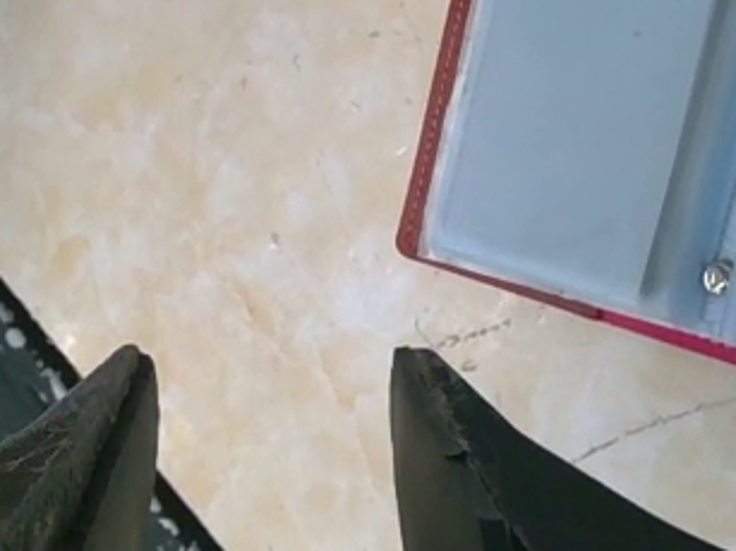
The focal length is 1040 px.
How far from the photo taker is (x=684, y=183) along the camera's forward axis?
0.686 ft

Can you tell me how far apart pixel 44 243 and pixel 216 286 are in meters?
0.10

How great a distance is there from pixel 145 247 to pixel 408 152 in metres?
0.11

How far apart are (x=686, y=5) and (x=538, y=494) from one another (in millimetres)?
146

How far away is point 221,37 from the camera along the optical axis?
1.031ft

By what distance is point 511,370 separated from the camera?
24.4 centimetres

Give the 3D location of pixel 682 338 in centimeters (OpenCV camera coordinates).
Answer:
(6.3, 1.3, 21.5)

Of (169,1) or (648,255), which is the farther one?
(169,1)

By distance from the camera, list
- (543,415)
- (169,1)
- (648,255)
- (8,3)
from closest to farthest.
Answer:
(648,255), (543,415), (169,1), (8,3)

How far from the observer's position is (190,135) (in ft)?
1.06

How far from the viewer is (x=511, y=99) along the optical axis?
23.3cm

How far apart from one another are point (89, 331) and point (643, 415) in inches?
7.89

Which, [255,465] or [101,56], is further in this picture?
[101,56]

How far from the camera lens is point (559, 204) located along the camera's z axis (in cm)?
22.5

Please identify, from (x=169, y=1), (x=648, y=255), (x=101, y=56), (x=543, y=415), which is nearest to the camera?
(x=648, y=255)

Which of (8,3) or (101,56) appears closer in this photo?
(101,56)

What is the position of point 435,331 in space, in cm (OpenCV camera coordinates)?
(1.6, 1.4, 25.8)

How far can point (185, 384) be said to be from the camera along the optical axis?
318 millimetres

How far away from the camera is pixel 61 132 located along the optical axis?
1.212 ft

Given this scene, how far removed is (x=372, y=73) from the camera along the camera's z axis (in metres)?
0.28

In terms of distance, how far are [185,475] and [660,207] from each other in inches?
6.77

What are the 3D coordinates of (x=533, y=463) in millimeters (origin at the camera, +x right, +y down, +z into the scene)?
(16, 18, 101)

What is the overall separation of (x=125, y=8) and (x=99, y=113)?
37 millimetres
